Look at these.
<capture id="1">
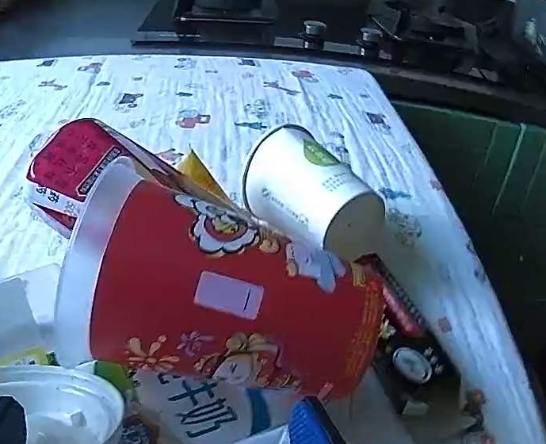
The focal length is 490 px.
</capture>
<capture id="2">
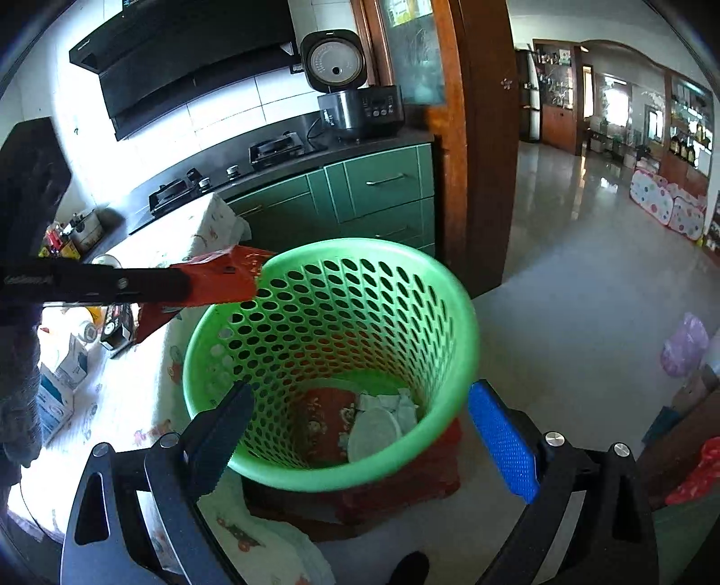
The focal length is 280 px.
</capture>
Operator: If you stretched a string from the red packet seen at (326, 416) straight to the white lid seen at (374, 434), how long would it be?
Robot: Around 7.5 centimeters
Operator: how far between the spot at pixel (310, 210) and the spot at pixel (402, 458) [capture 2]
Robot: Around 81.7 centimeters
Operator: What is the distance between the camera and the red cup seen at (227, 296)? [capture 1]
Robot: Around 16.1 centimeters
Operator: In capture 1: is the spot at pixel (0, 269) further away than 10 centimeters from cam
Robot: Yes
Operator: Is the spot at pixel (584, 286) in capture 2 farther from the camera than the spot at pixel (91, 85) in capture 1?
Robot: Yes
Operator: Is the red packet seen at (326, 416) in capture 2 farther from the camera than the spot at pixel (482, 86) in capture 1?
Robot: No
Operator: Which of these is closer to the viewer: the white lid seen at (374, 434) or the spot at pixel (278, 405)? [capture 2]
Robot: The white lid seen at (374, 434)
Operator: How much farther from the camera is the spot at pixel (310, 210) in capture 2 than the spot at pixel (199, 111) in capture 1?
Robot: 31.9 centimeters
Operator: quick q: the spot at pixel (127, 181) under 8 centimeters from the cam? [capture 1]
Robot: No
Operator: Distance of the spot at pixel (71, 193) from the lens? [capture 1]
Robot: Around 24.1 centimeters
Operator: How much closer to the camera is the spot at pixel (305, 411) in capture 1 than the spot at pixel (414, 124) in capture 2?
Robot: 80.0 centimeters
